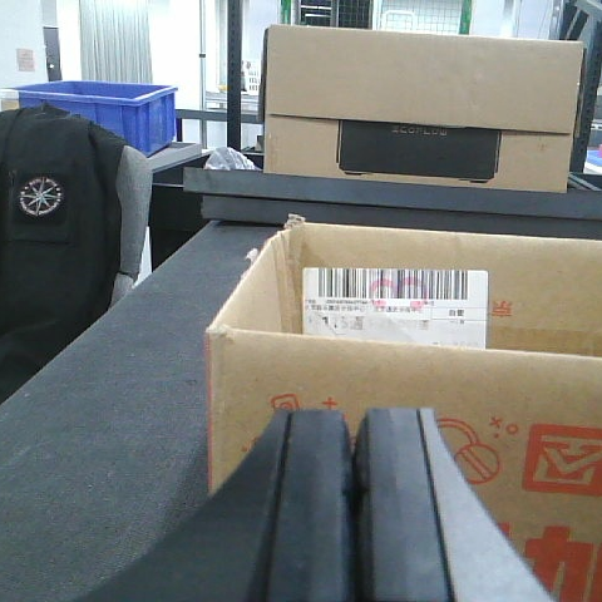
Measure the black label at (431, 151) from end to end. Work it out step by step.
Real size ~ 24.9 cm
Edge pixels: (338, 145), (498, 156)
Apparent size = sqrt((498 - 338)**2 + (156 - 145)**2) = 160 px
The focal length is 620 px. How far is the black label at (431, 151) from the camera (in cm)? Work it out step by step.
Distance from the camera = focal length * real size / apparent size = 620 * 24.9 / 160 = 96.5 cm
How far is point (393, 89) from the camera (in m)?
0.922
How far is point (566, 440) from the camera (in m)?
0.220
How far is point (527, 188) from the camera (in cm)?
98.8
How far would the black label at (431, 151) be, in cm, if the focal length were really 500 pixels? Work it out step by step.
Distance from the camera = focal length * real size / apparent size = 500 * 24.9 / 160 = 77.8 cm
